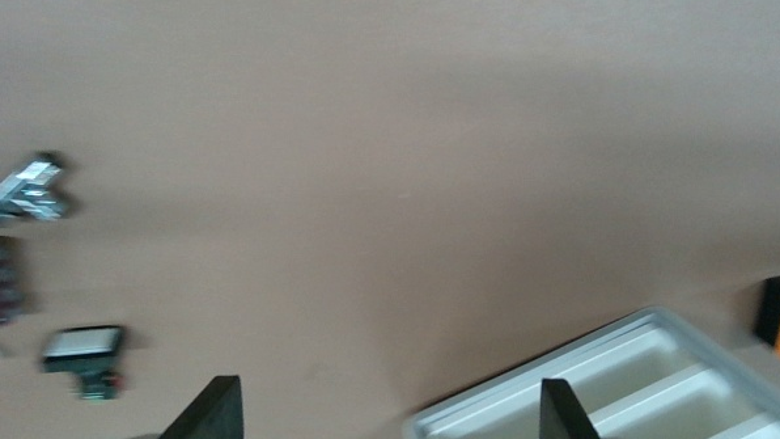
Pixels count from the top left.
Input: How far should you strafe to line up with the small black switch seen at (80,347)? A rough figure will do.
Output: I'd say 25 cm left.
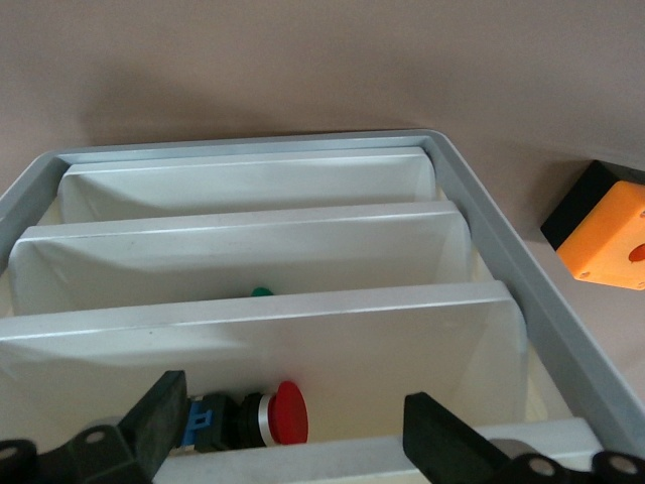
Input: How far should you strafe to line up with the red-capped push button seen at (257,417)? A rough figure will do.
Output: I'd say 3 cm left.
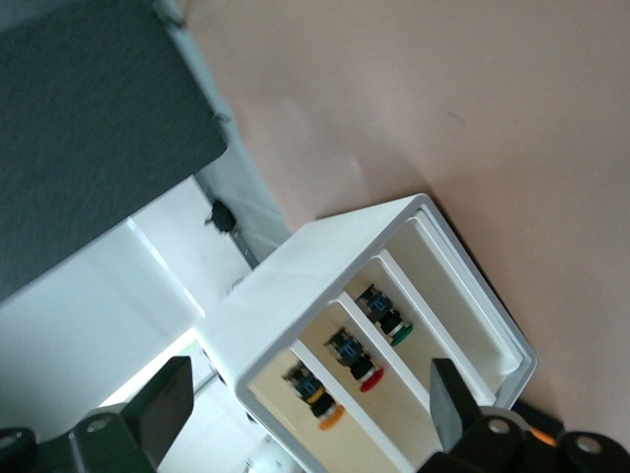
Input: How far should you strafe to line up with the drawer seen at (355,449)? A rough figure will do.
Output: I'd say 3 cm right.
